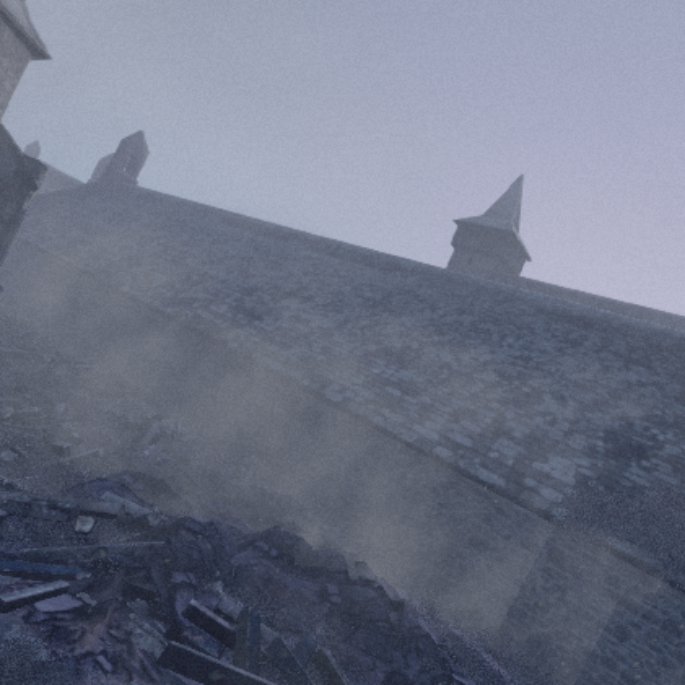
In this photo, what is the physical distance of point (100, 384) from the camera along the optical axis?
53.6 ft

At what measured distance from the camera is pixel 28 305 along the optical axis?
1089 inches

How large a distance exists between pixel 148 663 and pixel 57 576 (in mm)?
1894

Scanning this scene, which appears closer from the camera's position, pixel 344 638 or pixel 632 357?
pixel 344 638

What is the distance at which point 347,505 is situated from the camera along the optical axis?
13.7 meters

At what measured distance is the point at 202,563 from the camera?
772 centimetres

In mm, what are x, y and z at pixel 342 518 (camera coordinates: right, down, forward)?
(41, 4566, 13647)

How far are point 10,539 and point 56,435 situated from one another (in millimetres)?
3625

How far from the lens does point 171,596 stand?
6.93 metres

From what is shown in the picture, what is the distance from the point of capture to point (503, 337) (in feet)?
54.0

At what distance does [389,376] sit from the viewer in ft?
50.3

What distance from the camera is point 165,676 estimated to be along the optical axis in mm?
6010

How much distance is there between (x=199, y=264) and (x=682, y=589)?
857 inches

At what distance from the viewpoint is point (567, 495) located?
1089 cm

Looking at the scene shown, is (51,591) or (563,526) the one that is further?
(563,526)

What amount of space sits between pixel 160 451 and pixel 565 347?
11.8 m

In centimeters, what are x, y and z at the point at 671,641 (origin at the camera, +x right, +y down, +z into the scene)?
(593, 539, 893)

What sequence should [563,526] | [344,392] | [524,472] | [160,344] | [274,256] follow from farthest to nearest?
1. [274,256]
2. [160,344]
3. [344,392]
4. [524,472]
5. [563,526]

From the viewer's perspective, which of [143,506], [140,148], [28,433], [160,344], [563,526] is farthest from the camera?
[140,148]

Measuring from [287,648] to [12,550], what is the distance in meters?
3.91

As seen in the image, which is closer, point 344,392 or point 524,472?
point 524,472

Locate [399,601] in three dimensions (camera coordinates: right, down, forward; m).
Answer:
(1.09, 4.83, 9.72)

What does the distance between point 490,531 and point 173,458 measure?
26.1 ft
